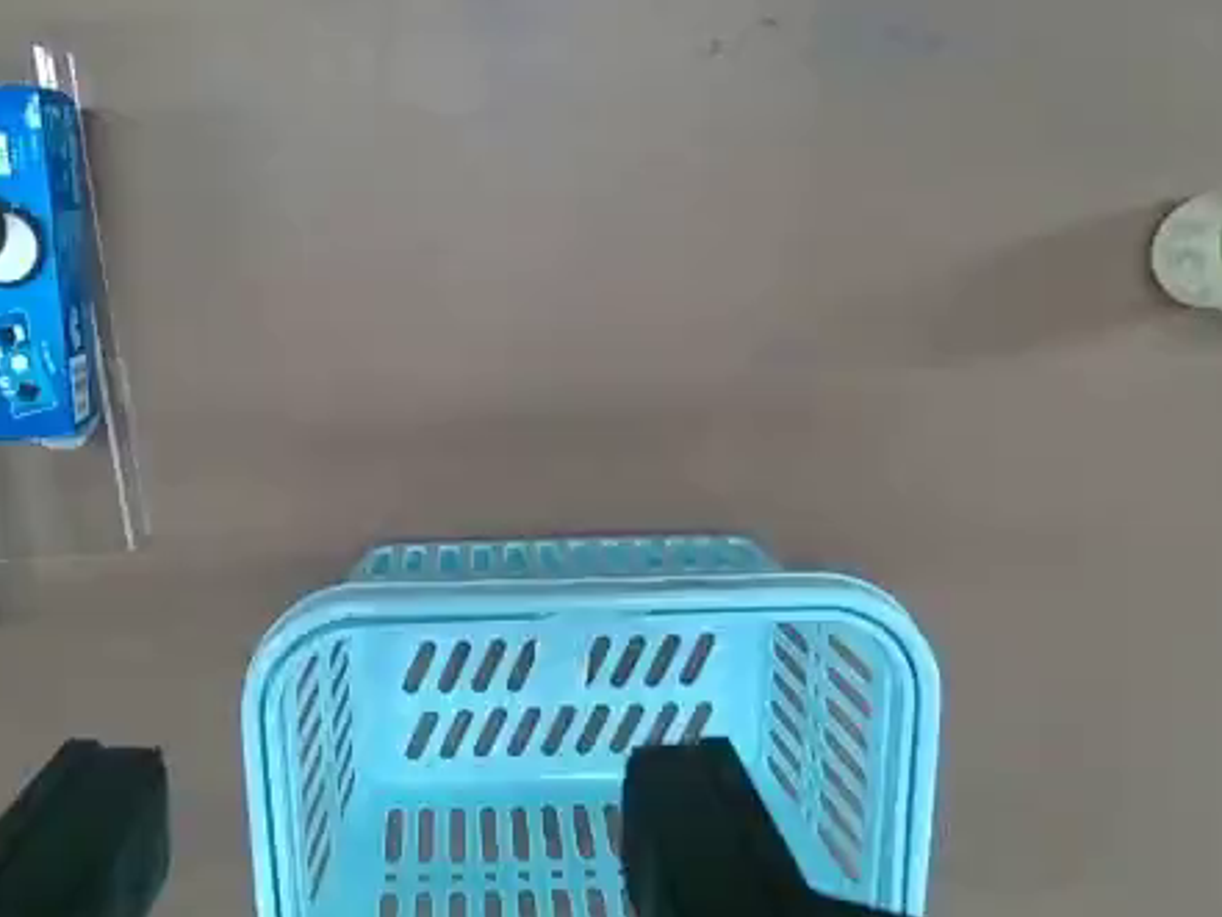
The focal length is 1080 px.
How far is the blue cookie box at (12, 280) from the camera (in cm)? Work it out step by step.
True span ≈ 17.4 cm
Edge pixels: (0, 88), (22, 439)
Span in pixels = √((22 − 0)² + (439 − 88)²) = 352 px
Distance = focal length × true span ÷ span in pixels = 1080 × 17.4 ÷ 352 = 53.4 cm
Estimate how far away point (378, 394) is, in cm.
63.8
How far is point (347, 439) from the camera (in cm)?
64.3
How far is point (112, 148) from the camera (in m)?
0.606
